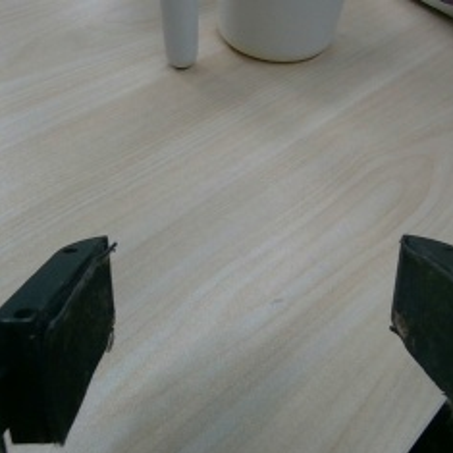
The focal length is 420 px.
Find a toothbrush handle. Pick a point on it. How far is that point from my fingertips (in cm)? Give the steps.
Where the fingertips would meet: at (257, 259), depth: about 11.4 cm
Toothbrush handle: at (180, 60), depth: about 22.2 cm
Forward = object depth - fingertip depth = 22.2 - 11.4 = 10.8 cm
Right of the fingertips: about -3.2 cm
Down from the fingertips: about -9.8 cm
Total distance = sqrt(forward^2 + right^2 + down^2) = sqrt(10.8^2 + (-3.2)^2 + (-9.8)^2) = 14.9 cm
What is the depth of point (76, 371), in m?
0.080
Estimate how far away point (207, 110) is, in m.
0.209
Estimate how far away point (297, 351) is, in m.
0.138
